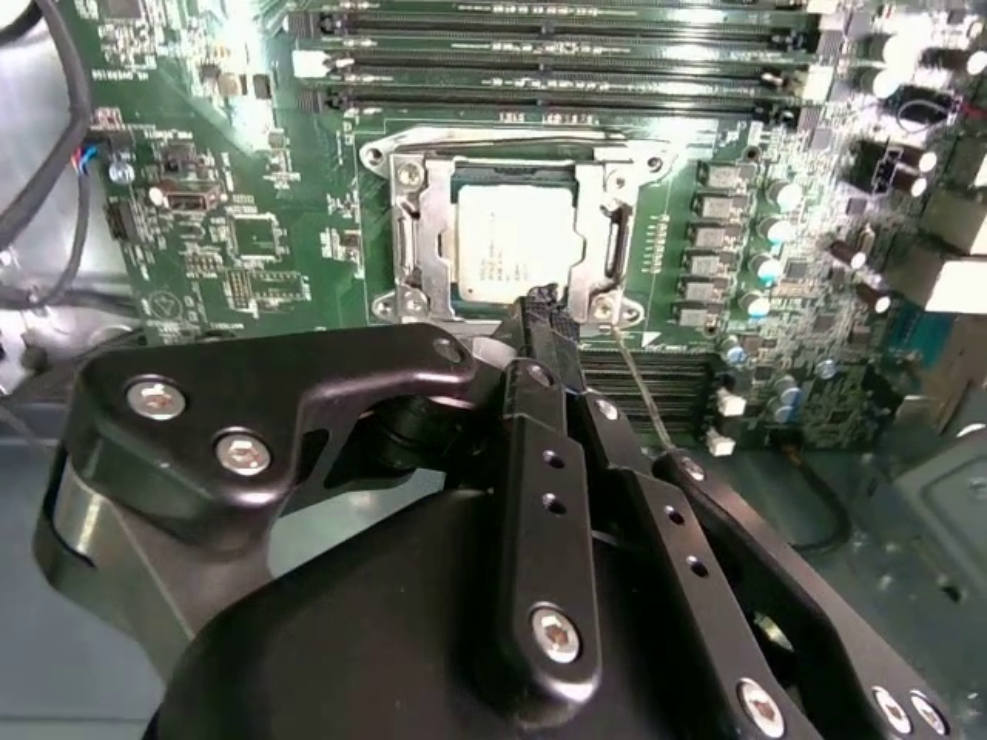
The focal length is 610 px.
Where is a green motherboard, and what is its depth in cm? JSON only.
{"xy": [714, 168], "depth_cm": 19.9}
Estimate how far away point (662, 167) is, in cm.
20.4
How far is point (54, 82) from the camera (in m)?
0.206
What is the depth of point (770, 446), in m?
0.265
